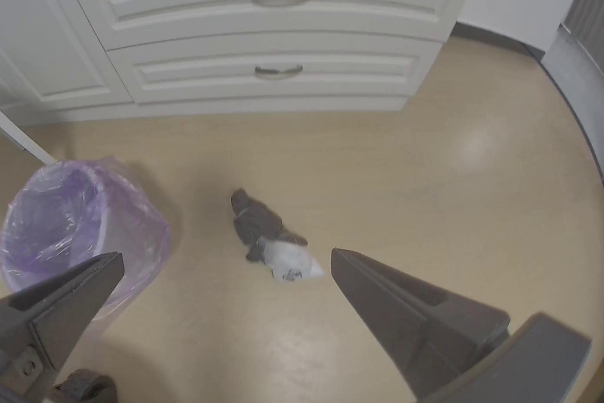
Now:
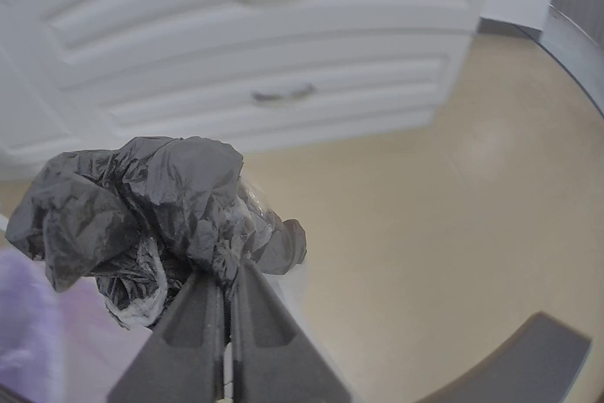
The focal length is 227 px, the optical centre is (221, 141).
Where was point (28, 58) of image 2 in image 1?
[79, 22]
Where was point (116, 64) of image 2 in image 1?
[154, 34]
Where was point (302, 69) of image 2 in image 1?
[295, 54]
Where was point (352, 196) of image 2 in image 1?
[323, 157]
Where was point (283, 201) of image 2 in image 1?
[270, 153]
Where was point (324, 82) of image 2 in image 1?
[311, 66]
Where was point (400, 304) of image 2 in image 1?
[349, 242]
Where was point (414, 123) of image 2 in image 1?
[387, 109]
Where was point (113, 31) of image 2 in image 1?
[156, 11]
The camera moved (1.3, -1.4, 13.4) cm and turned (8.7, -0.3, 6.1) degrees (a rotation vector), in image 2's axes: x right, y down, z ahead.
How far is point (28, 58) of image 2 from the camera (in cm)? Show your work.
In image 1: (79, 22)
Lens distortion: too large to triangulate
Estimated depth: about 31.0 cm
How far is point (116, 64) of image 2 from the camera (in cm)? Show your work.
In image 1: (154, 34)
Lens distortion: too large to triangulate
Estimated depth: about 33.8 cm
